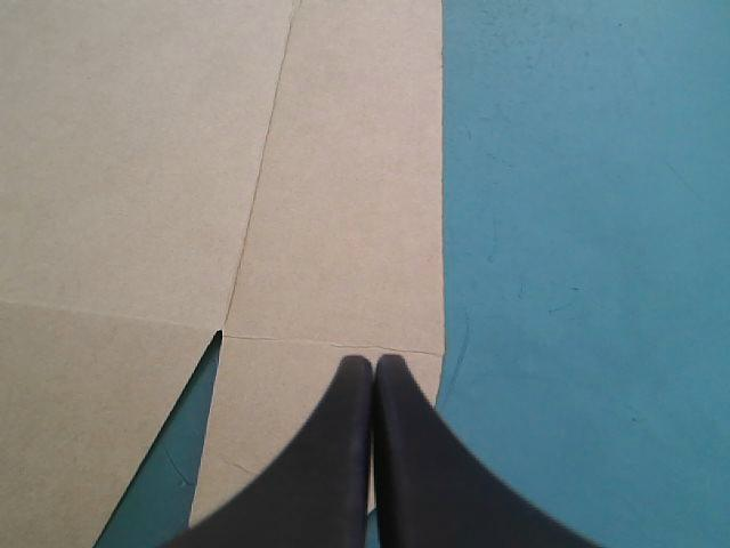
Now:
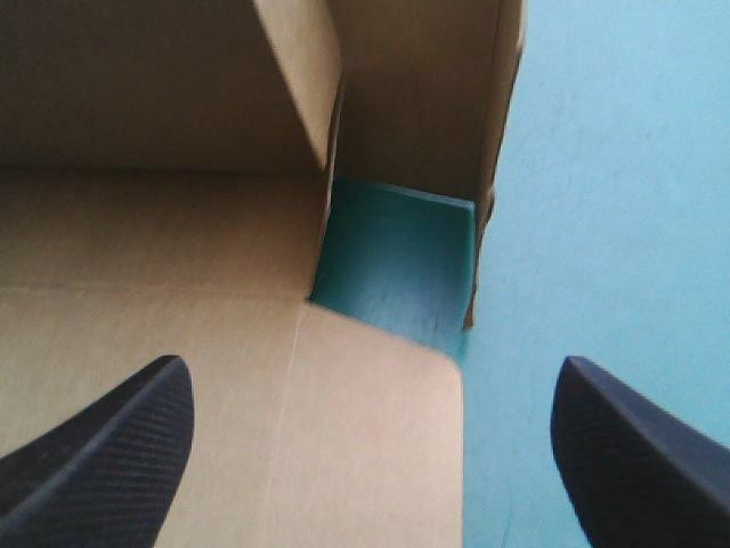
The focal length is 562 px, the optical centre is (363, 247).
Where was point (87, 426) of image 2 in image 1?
on the gripper
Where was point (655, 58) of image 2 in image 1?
out of view
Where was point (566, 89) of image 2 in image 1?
out of view
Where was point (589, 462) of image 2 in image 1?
on the gripper
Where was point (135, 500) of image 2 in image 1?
on the gripper
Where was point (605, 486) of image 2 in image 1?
on the gripper
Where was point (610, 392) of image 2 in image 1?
on the gripper
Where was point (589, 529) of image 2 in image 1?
on the gripper
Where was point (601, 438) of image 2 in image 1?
on the gripper
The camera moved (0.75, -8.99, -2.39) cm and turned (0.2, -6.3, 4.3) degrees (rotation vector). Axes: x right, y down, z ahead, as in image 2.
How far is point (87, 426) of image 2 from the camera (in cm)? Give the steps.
In image 1: it moves with the camera, so can't triangulate
Estimated depth ≈ 8.8 cm
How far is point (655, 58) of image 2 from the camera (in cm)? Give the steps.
In image 1: out of view, so can't triangulate
Estimated depth ≈ 43.7 cm
